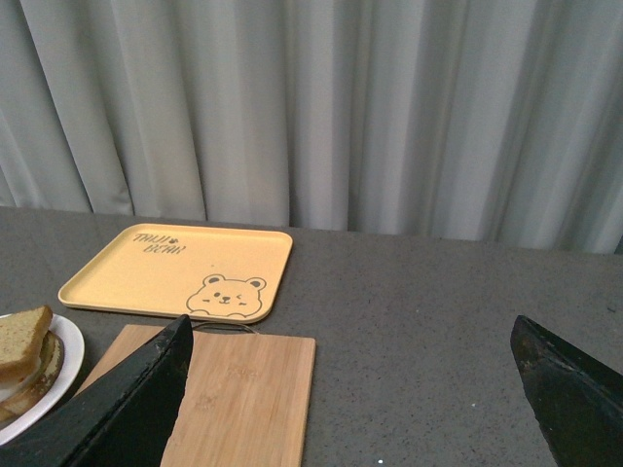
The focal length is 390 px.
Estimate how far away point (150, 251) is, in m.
0.652
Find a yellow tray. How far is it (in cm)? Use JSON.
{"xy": [212, 274], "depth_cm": 59.2}
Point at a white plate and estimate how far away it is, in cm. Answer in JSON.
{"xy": [61, 326], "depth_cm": 45.9}
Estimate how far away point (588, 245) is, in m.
0.673
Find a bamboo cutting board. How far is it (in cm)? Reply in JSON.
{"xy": [243, 409], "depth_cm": 37.5}
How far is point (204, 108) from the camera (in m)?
0.639
